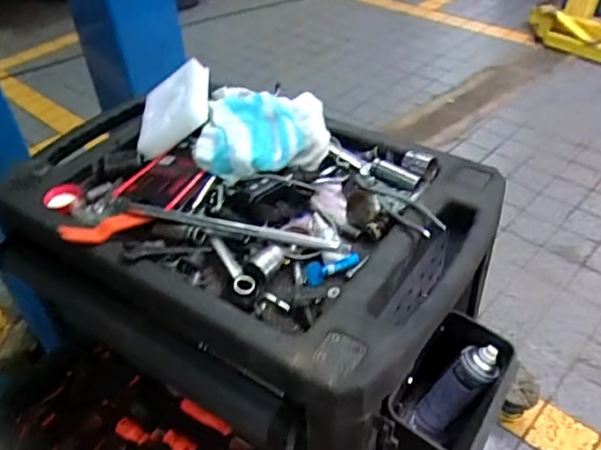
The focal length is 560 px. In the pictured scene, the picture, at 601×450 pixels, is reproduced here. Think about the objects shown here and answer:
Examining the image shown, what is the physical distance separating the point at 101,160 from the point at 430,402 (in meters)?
0.669

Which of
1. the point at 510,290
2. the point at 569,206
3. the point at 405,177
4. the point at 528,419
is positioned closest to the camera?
the point at 405,177

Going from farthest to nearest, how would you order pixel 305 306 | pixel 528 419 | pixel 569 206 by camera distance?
pixel 569 206, pixel 528 419, pixel 305 306

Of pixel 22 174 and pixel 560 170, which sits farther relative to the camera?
pixel 560 170

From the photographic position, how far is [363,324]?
0.643 metres

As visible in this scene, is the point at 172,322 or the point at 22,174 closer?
the point at 172,322

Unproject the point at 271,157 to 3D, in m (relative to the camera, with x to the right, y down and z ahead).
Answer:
(-0.043, -0.101, 0.832)

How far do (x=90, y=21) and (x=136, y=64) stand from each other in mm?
161

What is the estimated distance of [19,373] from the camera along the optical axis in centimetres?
177.6

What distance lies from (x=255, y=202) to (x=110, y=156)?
0.281 meters

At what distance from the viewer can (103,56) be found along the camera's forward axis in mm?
1489

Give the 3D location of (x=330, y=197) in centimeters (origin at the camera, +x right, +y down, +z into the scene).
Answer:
(4.7, -4.3, 85.5)

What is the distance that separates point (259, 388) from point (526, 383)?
1.155 m

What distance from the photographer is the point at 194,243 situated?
76.4cm

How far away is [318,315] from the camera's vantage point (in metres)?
0.685

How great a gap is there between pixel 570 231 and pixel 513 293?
0.449 meters

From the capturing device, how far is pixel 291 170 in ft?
2.881

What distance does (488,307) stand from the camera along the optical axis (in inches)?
72.94

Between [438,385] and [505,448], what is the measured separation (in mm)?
760

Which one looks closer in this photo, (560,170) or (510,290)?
(510,290)

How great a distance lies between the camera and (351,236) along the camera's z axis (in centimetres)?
78.7

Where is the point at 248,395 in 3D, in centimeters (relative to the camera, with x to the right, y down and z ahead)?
(-6.2, 20.3, 66.2)

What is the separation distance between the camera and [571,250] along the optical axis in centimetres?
207.0
